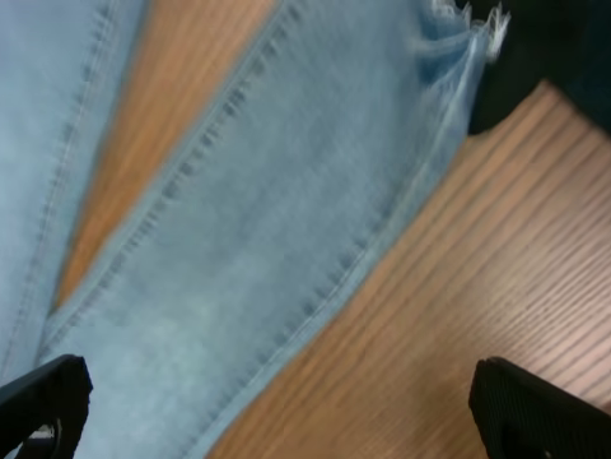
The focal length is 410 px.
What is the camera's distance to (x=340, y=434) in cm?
32.5

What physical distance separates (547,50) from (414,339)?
0.604ft

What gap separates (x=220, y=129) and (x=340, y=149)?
3.28 inches

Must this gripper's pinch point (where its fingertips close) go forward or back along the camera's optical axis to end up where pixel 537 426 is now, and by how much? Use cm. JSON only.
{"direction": "back", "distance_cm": 2.0}

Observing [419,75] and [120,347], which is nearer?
[419,75]

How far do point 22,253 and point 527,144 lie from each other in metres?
0.416

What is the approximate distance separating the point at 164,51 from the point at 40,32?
11.0cm

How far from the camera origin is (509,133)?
0.759 ft

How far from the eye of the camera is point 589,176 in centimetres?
22.7

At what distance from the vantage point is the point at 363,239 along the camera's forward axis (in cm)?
27.2

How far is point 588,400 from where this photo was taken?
263 millimetres

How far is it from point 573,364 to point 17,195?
17.46 inches

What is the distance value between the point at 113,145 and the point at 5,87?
0.367 feet

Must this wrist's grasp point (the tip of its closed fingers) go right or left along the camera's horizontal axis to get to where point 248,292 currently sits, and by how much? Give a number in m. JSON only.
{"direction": "left", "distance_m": 0.037}

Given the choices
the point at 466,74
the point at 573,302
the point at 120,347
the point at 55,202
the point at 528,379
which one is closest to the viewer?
the point at 528,379

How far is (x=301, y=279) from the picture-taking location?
29.4 cm

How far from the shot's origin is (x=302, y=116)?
26.0 cm

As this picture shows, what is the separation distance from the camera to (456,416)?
0.292 meters

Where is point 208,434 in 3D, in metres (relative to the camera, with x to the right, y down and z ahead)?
(-0.088, 0.185, 0.368)

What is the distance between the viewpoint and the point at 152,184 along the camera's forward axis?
306 mm

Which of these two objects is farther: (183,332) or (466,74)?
(183,332)

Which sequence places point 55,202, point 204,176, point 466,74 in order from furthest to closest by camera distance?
point 55,202, point 204,176, point 466,74

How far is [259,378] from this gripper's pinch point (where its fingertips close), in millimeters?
254

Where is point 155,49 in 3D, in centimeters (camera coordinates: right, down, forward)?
(-10.2, -12.3, 27.3)

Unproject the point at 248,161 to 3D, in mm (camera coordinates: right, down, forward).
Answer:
(-39, -46, 279)

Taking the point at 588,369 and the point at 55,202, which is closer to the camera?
the point at 588,369

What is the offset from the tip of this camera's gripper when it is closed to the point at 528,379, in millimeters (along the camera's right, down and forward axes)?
(48, -6, -14)
